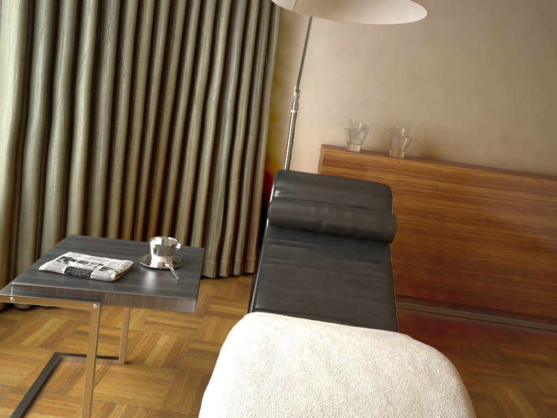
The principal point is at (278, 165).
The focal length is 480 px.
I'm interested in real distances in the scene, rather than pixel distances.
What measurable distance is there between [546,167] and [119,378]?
2870 mm

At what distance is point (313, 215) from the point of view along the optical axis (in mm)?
2097

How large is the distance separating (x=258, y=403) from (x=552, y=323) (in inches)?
100

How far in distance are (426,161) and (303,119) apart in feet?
2.82

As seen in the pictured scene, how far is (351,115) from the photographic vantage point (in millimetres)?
3231

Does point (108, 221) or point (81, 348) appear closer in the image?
point (81, 348)

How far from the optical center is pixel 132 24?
2343 mm

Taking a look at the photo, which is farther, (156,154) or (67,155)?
(156,154)

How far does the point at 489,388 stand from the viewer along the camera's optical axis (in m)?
2.13

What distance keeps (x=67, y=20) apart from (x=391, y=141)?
187 cm

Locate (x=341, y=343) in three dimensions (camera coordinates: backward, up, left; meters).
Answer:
(-1.27, -0.47, -0.17)

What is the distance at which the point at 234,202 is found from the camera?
2950 mm

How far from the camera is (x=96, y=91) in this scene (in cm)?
231

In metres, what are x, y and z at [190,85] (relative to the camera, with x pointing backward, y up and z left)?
(-2.75, 0.46, 0.50)

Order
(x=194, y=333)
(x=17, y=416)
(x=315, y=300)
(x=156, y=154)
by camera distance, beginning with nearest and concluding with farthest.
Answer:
1. (x=17, y=416)
2. (x=315, y=300)
3. (x=194, y=333)
4. (x=156, y=154)

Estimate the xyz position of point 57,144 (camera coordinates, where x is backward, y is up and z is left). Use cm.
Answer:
(-220, 10, 101)

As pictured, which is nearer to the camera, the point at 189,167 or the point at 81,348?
the point at 81,348

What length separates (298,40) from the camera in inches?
126

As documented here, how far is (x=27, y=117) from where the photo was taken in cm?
216

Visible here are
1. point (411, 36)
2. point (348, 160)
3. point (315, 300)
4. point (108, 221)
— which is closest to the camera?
point (315, 300)

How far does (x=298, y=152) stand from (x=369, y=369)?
2.19m

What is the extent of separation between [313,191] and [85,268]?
3.64ft

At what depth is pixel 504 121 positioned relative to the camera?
3182 millimetres
